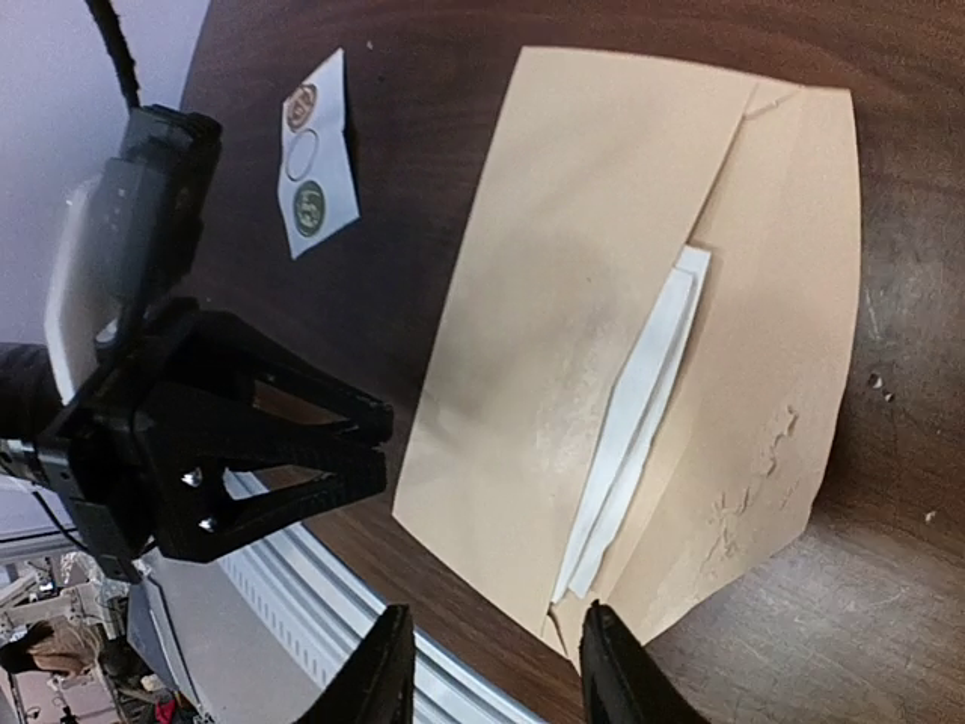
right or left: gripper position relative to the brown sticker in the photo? right
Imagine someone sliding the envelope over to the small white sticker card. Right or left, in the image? left
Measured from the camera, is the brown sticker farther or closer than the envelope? farther
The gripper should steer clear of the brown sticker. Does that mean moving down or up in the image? down
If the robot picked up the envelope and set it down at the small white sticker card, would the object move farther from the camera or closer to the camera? farther
